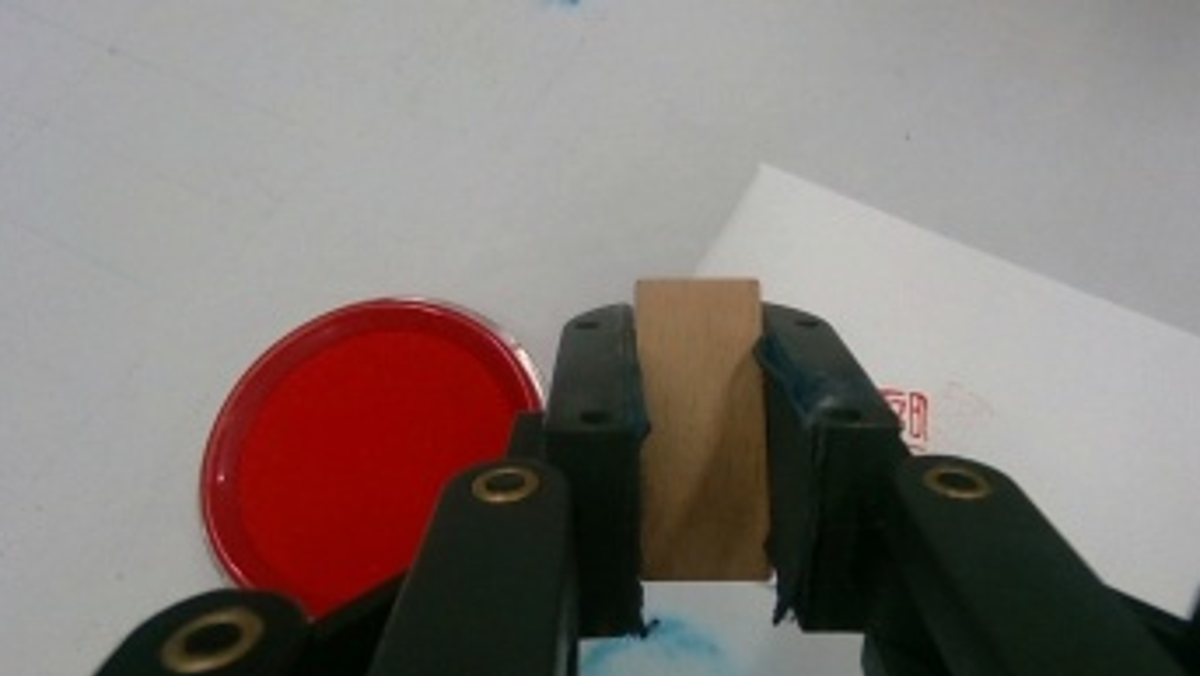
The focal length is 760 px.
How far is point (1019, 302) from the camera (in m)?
0.18
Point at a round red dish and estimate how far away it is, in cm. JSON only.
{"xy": [376, 404], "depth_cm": 16.9}
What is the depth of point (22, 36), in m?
0.23
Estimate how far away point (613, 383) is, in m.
0.09
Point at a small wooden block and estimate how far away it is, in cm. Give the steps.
Location: (697, 316)
Endpoints: (701, 281), (705, 578)
Apparent span = √((705 − 701)² + (578 − 281)²) = 297 px
Real span ≈ 3.9 cm
Depth = focal length × real span / apparent span = 760 × 3.9 / 297 = 10.0 cm
